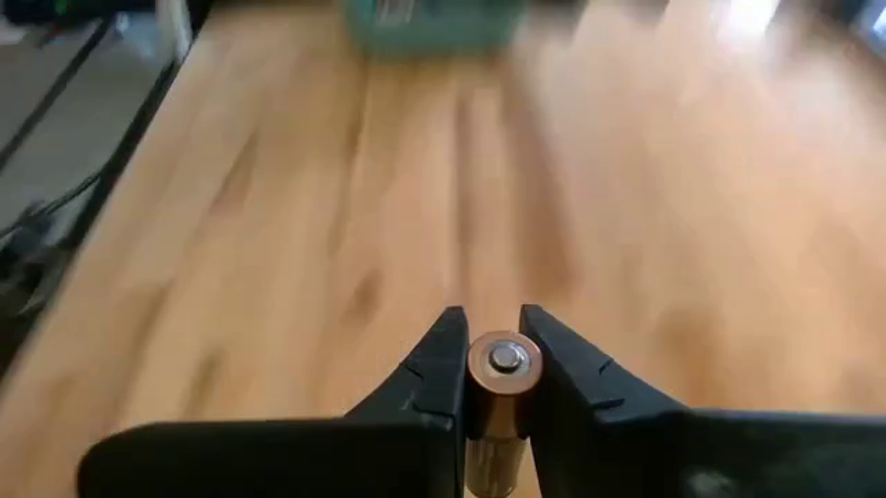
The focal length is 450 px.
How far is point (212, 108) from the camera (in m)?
0.47
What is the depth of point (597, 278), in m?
0.32
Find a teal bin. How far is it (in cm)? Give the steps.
Pixel: (447, 26)
Endpoints: (349, 28), (514, 28)
Size in pixels = 514 - 349 = 165 px
True size: about 16.7 cm
Depth = focal length * true size / size in pixels = 450 * 16.7 / 165 = 45.5 cm
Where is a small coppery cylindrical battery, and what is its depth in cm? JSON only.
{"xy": [503, 354], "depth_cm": 8.4}
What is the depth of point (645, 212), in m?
0.35
